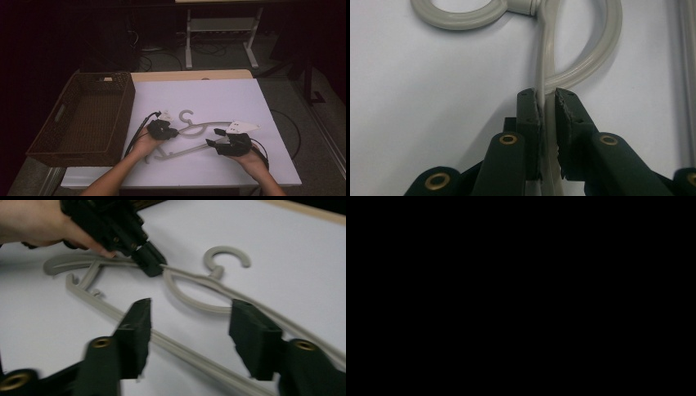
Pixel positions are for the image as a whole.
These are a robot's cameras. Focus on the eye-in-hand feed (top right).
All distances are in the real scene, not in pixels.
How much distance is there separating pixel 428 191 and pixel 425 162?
0.053 meters

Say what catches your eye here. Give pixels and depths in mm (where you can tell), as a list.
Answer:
- hook (462, 16): 129 mm
- hanger (549, 64)
- white sheet (394, 97): 111 mm

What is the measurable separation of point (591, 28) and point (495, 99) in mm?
81

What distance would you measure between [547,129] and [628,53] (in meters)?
0.084

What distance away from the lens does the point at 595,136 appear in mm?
68

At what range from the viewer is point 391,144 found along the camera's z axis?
102 millimetres

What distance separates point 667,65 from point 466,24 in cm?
13.0

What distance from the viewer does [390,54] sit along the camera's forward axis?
0.398 ft

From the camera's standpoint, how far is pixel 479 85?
118mm

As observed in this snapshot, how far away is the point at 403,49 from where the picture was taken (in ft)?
0.403

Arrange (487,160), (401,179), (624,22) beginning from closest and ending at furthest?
(487,160), (401,179), (624,22)

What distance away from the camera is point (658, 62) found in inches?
5.24

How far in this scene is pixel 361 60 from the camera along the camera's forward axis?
0.118 meters

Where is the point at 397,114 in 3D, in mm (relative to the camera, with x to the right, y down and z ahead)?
(-64, 9, 108)

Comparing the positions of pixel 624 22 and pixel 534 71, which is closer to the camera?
pixel 534 71

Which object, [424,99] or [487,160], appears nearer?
[487,160]

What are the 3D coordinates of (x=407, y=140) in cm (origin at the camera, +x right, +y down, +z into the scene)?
(-5.6, 2.1, 10.4)

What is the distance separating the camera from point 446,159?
0.333 ft
